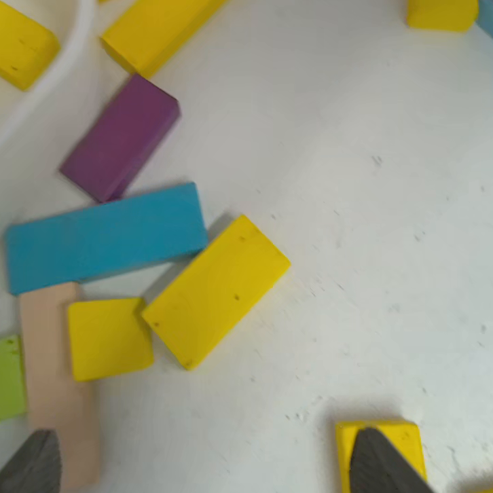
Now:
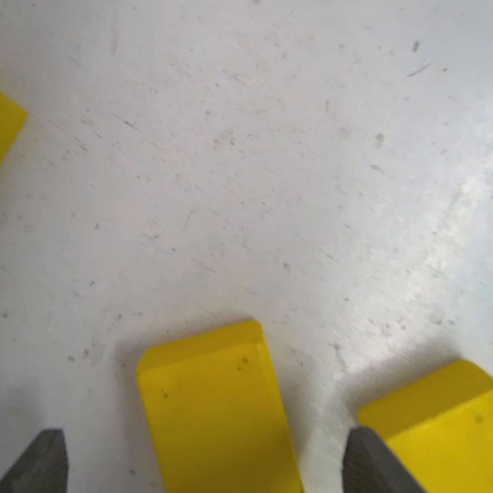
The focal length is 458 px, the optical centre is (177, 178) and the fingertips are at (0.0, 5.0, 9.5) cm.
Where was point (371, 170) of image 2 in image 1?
[478, 345]
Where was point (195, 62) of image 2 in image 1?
[381, 263]
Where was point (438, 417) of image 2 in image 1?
out of view
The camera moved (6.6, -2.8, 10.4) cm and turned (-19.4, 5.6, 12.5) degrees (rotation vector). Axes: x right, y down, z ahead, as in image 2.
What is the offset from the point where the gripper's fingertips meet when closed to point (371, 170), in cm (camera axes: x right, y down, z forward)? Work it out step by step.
In image 1: (478, 345)
Lens distortion: small
With the camera's turn undone = (478, 345) rotated by (19.4, -5.6, -12.5) degrees = (418, 123)
Shift in x = 418 - 371 = 47 px
Pixels from centre = 418 - 177 = 241 px
Depth = (focal length * move right - pixels from centre * move ahead) / shift = (458 * 6.6 - 241 * 10.4) / 47 = (3022.8 - 2506.4) / 47 = 516.4 / 47 = 11.0 cm
Right of the camera = (x - centre x) * depth / focal length = (371 - 177) * 11.0 / 458 = 4.7 cm
Down from the camera = (y - centre y) * depth / focal length = (170 - 178) * 11.0 / 458 = -0.2 cm
Offset = (right, down, depth) - fingertips = (4.7, -0.2, 11.0) - (0.0, 5.0, 9.5) = (4.7, -5.2, 1.5) cm
Is that point where the fingertips would close? no
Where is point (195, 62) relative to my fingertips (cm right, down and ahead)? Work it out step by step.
In image 1: (381, 263)
Lens distortion: small
With the camera's turn undone = (381, 263) rotated by (19.4, -5.6, -12.5) degrees = (328, 67)
Shift in x = 328 - 195 = 133 px
Pixels from centre = 328 - 177 = 151 px
Depth = (focal length * move right - pixels from centre * move ahead) / shift = (458 * 6.6 - 151 * 10.4) / 133 = (3022.8 - 1570.4) / 133 = 1452.4 / 133 = 10.9 cm
Right of the camera ~ 0.4 cm
Down from the camera ~ -2.6 cm
Offset = (right, down, depth) - fingertips = (0.4, -2.6, 10.9) - (0.0, 5.0, 9.5) = (0.4, -7.6, 1.4) cm
Is that point where the fingertips would close? no
